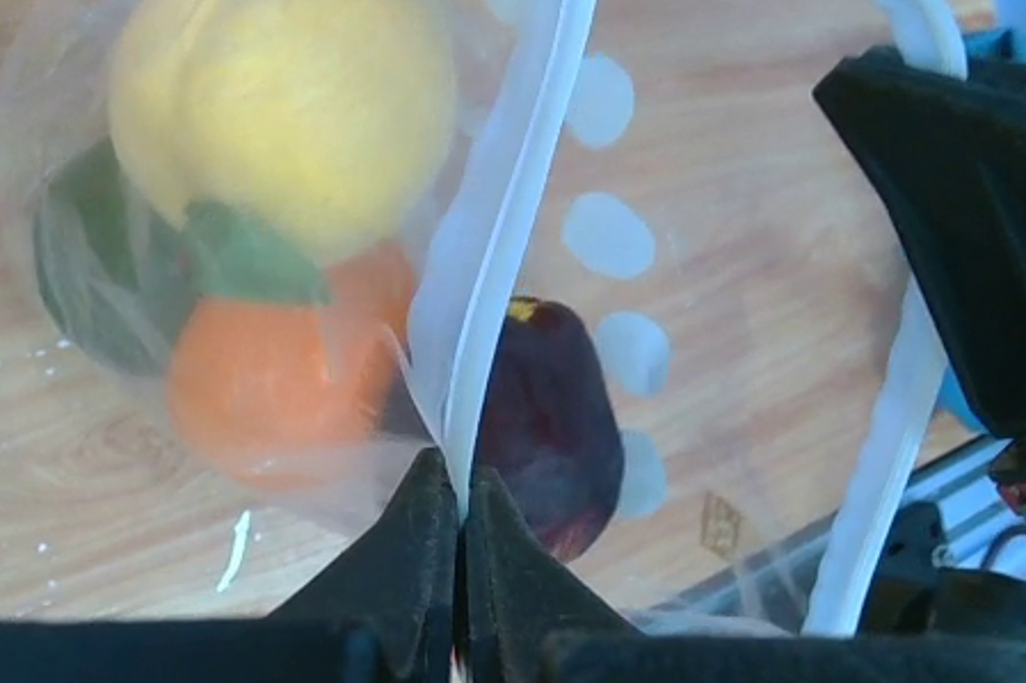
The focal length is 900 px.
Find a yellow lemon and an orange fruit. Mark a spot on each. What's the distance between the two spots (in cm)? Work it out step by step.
Yellow lemon: at (279, 69), depth ≈ 18.3 cm
Orange fruit: at (275, 384), depth ≈ 21.1 cm
Offset in the image plane ≈ 6.5 cm
Depth offset = 21.1 - 18.3 = 2.8 cm
Total distance = √(offset in the image plane² + depth offset²) = √(6.5² + 2.8²) = 7.1 cm
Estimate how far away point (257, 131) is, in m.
0.18
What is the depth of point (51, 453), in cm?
33.7
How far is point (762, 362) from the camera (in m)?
0.49
